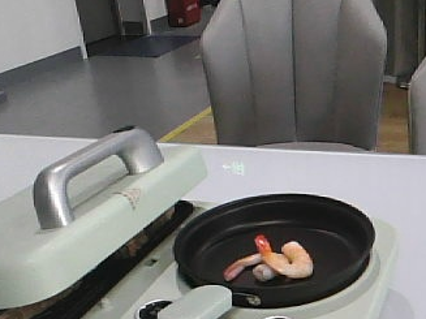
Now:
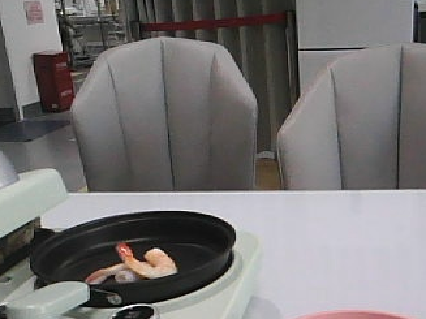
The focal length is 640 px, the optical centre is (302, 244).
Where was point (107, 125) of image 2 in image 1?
[235, 59]
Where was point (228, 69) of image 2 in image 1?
[359, 0]
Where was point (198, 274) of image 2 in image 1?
[336, 278]
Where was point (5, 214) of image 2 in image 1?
[152, 200]
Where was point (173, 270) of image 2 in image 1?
[310, 267]
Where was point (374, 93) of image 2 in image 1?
out of view
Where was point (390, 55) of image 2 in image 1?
out of view
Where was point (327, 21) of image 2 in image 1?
out of view
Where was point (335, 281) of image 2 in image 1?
out of view
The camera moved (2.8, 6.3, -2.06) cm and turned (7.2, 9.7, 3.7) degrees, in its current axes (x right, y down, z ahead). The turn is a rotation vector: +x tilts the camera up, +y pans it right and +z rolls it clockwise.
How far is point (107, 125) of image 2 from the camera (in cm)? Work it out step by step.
Match in image 1: (235, 59)
Lens distortion: small
Corrected for the turn = (235, 59) rotated by (-7.2, -9.7, -3.7) degrees = (116, 147)
Disparity in y = 147 − 125 = 22 px
Pixels from centre = 147 − 244 = -97 px
Depth = (focal length × move down − pixels from centre × move ahead) / disparity = (640 × 6.3 − (-97) × (-2.06)) / 22 = (4032 − 199.82) / 22 = 3832.18 / 22 = 174.2 cm
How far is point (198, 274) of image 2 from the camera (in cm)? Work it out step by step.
Match in image 1: (336, 278)
Lens distortion: small
Corrected for the turn = (336, 278) rotated by (-7.2, -9.7, -3.7) degrees = (232, 361)
Disparity in y = 361 − 274 = 87 px
Pixels from centre = 361 − 244 = 117 px
Depth = (focal length × move down − pixels from centre × move ahead) / disparity = (640 × 6.3 − 117 × (-2.06)) / 87 = (4032 − (-241.02)) / 87 = 4273.02 / 87 = 49.1 cm
